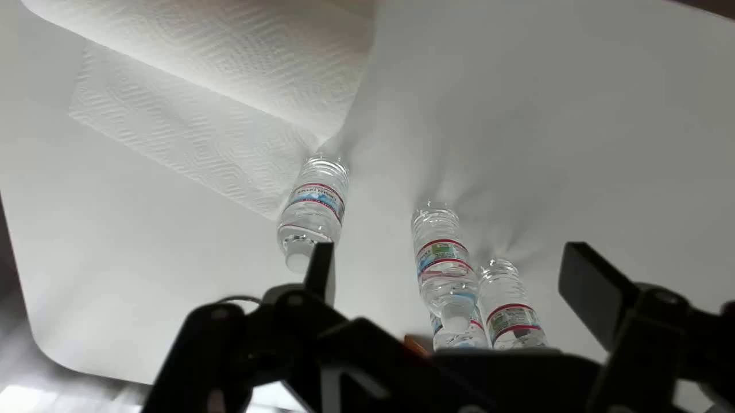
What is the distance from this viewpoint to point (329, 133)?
1.407 ft

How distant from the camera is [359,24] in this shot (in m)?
0.397

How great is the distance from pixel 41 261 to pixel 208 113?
1.329ft

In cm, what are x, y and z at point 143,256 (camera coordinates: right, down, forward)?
(-35.3, 7.5, 65.6)

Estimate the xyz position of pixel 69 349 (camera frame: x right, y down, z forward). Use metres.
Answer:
(-0.558, 0.260, 0.782)

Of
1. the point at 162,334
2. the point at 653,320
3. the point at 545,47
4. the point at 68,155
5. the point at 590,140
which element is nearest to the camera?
the point at 653,320

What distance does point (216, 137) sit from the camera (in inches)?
21.22

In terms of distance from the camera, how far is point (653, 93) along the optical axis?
492 millimetres

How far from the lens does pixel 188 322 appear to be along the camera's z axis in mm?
104

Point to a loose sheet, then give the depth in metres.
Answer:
(195, 132), 0.536 metres

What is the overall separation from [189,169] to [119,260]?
0.731 ft

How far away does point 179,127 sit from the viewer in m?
0.534

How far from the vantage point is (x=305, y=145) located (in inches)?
21.12

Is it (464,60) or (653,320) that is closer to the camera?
(653,320)

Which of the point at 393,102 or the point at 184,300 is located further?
the point at 184,300

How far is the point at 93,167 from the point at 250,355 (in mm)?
586

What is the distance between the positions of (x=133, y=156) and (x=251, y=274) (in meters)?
0.238

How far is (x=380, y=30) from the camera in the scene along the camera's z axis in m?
0.469

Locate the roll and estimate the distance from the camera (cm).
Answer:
[247, 52], 36.9 cm
